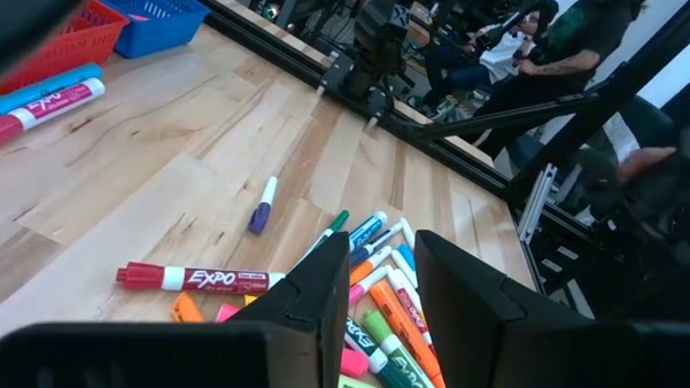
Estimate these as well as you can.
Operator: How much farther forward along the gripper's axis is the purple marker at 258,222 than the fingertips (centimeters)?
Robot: 22.1
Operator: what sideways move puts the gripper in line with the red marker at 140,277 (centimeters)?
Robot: left: 15.5
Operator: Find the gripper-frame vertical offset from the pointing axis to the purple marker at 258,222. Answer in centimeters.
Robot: down: 9.7
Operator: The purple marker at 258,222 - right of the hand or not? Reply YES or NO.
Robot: NO
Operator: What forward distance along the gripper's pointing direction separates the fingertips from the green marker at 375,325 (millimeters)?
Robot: 169
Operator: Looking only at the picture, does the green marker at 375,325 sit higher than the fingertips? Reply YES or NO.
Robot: NO
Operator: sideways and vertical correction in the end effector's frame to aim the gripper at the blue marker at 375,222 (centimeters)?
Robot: right: 1.7, then down: 13.3
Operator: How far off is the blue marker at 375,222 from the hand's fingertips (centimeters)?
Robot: 32.4
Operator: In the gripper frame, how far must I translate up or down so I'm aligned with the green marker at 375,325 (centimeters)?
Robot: down: 17.3
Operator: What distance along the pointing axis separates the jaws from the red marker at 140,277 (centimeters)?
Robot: 11.9
